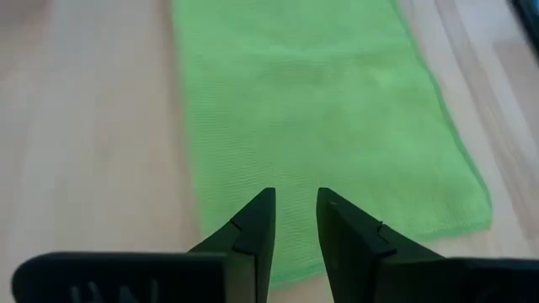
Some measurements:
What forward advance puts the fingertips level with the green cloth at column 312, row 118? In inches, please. around 4.1 inches
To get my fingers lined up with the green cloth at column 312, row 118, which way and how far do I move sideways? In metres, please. 0.019 metres right
